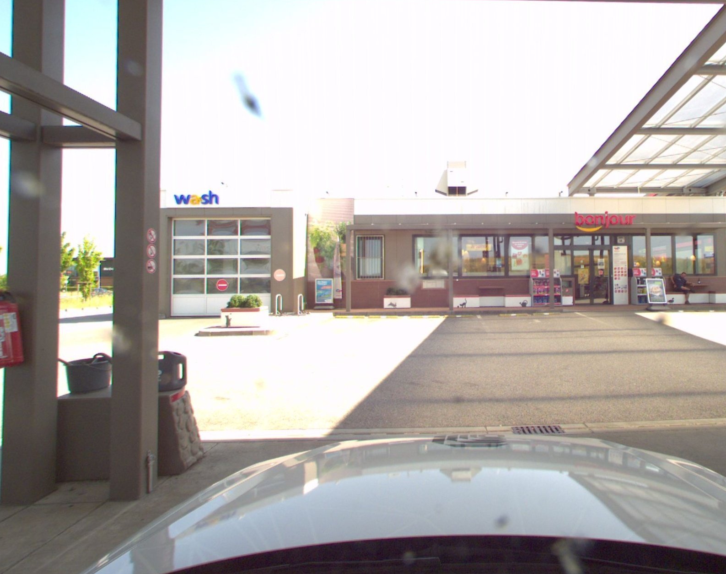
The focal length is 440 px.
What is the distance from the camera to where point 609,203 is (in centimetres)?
1614

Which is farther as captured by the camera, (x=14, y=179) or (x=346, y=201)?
(x=346, y=201)

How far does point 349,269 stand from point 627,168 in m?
10.4

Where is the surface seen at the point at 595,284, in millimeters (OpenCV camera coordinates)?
(11096, -88, 19329)

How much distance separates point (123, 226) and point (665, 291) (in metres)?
16.3

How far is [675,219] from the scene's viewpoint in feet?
51.3

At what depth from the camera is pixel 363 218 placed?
1794cm

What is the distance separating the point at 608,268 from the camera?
16340 millimetres

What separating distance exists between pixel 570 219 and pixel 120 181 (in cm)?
1637

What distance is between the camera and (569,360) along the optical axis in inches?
277

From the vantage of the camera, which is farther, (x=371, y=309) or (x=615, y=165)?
(x=371, y=309)

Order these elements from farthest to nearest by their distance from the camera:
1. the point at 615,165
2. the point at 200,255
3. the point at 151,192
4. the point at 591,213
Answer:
the point at 200,255 > the point at 591,213 > the point at 615,165 > the point at 151,192

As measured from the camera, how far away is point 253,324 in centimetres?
1230

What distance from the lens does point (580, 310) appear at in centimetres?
1478

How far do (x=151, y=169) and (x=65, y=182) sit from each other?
714 millimetres

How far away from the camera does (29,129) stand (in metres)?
3.57

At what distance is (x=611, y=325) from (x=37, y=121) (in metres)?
11.8

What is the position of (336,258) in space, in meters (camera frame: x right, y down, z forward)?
(-0.85, -1.11, 17.86)

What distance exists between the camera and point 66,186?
3851 millimetres

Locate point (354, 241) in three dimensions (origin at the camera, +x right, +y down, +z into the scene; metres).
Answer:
(-0.16, -1.77, 18.01)

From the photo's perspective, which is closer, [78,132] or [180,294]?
[78,132]

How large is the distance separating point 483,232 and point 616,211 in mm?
5509

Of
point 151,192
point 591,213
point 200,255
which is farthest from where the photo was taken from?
point 200,255
